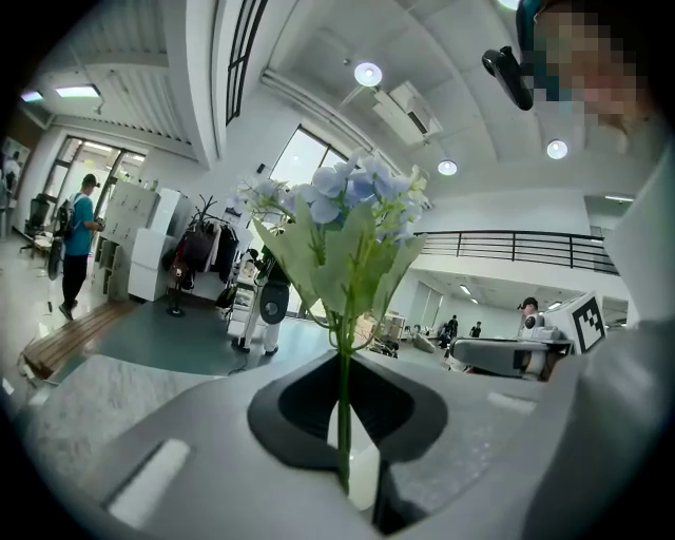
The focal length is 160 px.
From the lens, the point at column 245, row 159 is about 2.34 meters away.
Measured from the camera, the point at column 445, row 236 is 4.25 meters away.
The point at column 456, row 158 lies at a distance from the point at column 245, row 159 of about 5.57 meters.
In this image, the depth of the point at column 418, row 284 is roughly 5.69 meters.
